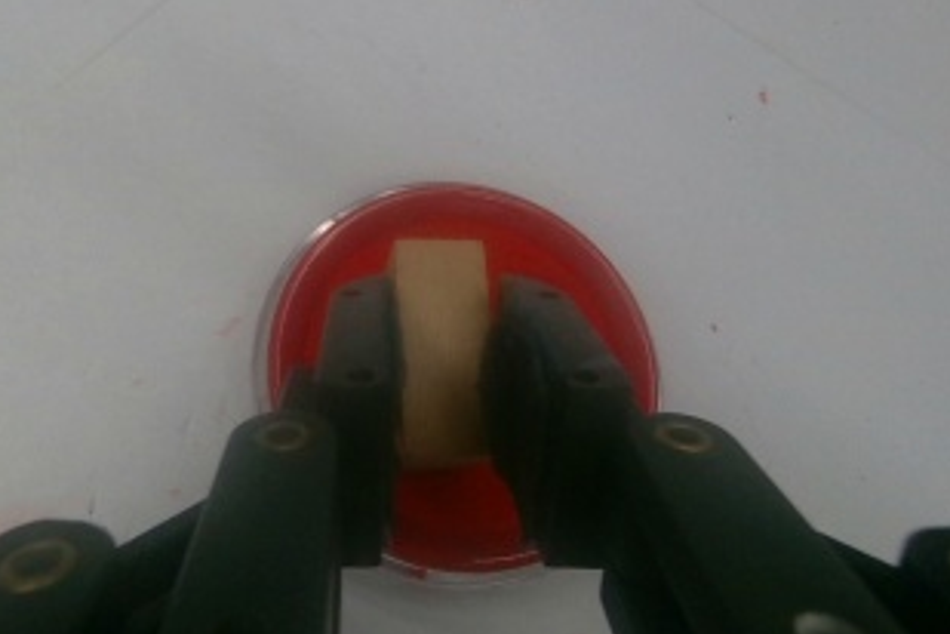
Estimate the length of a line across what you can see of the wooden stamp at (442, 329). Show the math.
True span: about 3.5 cm
Endpoints: (439, 240), (447, 467)
Span in pixels = sqrt((447 - 439)^2 + (467 - 240)^2) = 227 px
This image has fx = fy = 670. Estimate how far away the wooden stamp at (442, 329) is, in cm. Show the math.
Depth = focal length * true span / span in pixels = 670 * 3.5 / 227 = 10.3 cm
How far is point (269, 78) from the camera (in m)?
0.160
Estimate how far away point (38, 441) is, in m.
0.126
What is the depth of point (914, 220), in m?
0.173
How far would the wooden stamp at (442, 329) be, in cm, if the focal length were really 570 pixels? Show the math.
Depth = focal length * true span / span in pixels = 570 * 3.5 / 227 = 8.8 cm
